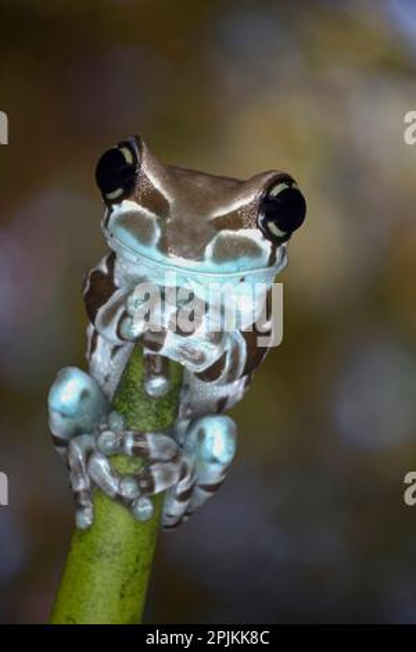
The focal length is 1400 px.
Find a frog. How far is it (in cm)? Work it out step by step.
Location: (208, 358)
Endpoints: (128, 508), (203, 172)
Span in pixels = sqrt((203 - 128)^2 + (508 - 172)^2) = 344 px
Real span ≈ 4.5 cm
Depth = focal length * real span / span in pixels = 1400 * 4.5 / 344 = 18.3 cm
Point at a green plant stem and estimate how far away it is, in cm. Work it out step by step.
Location: (114, 529)
Endpoints: (92, 623), (169, 362)
Span in pixels = sqrt((169 - 92)^2 + (623 - 362)^2) = 272 px
Real span ≈ 3.7 cm
Depth = focal length * real span / span in pixels = 1400 * 3.7 / 272 = 19.0 cm
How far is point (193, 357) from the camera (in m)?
0.183
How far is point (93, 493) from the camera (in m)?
0.190
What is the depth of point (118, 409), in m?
0.188
